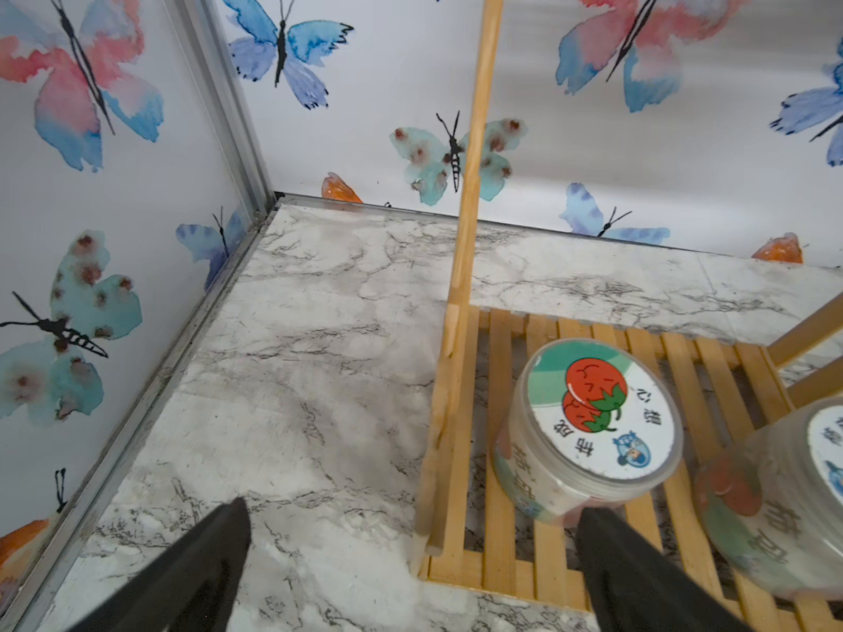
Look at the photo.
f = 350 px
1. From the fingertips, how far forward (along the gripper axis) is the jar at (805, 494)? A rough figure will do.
The jar at (805, 494) is 2 in ahead.
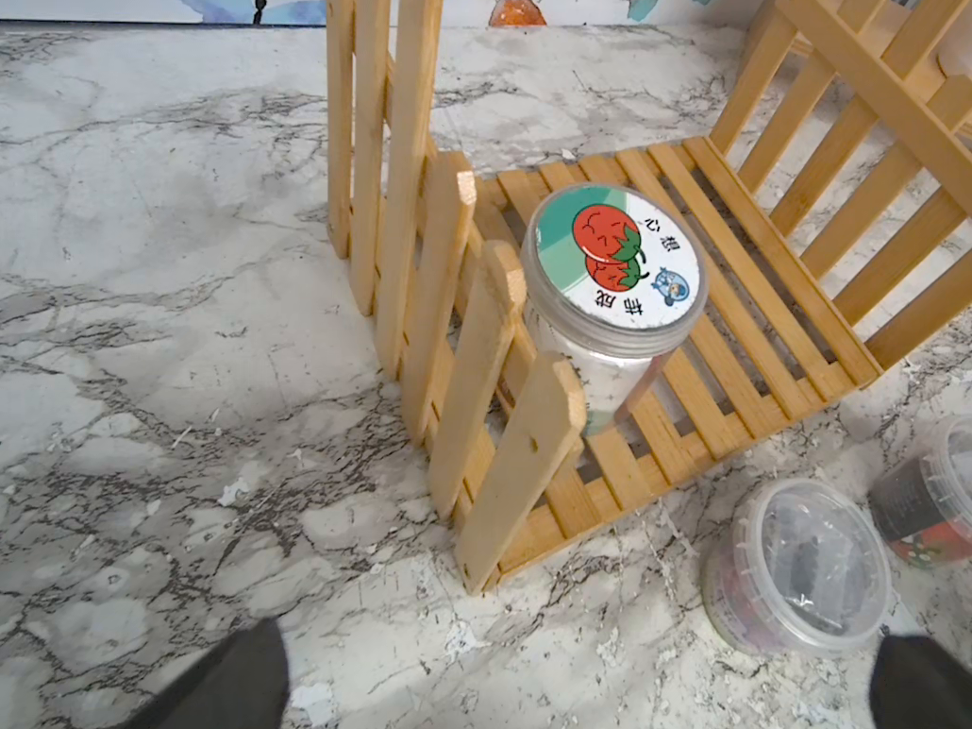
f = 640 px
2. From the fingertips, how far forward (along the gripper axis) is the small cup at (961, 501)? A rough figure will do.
The small cup at (961, 501) is 7 in ahead.
